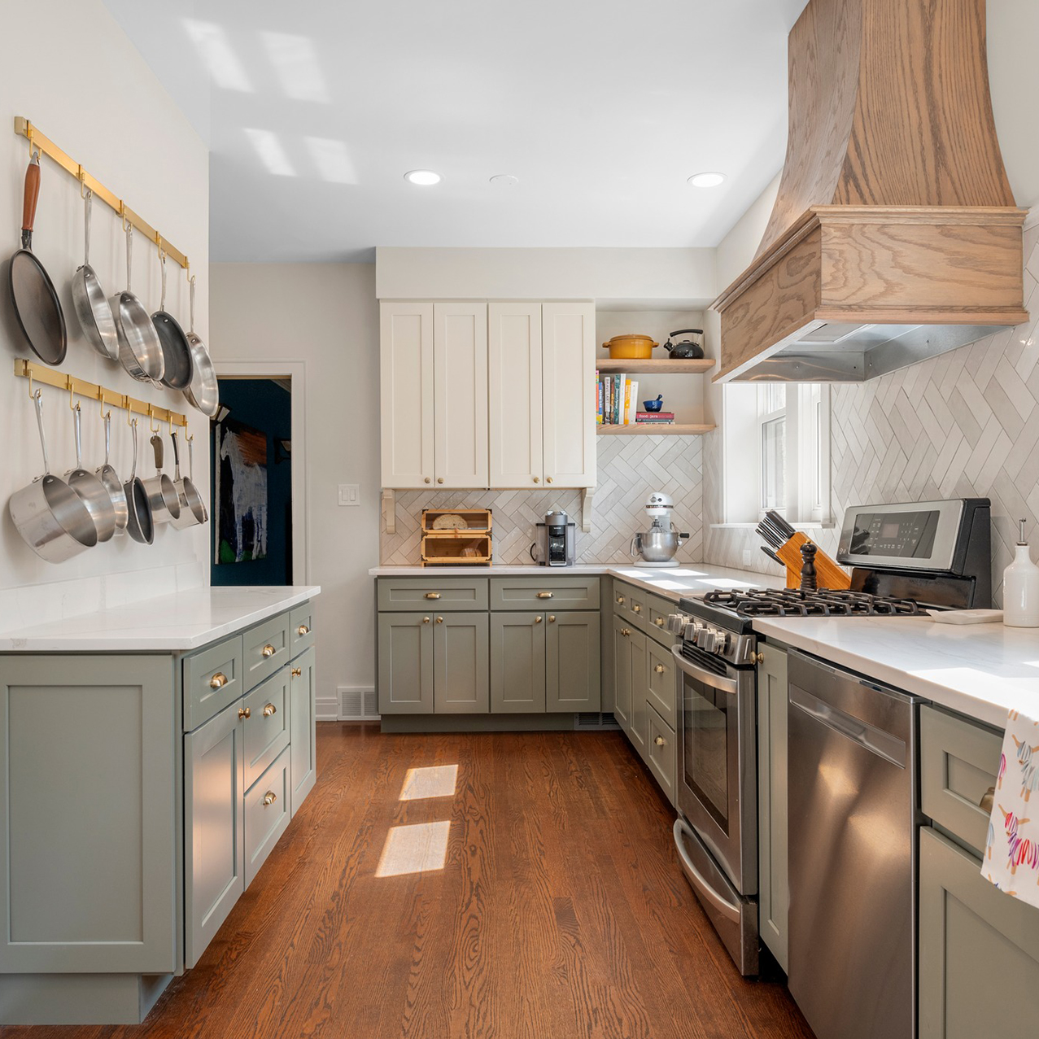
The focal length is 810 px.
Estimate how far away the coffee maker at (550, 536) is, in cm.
457.8
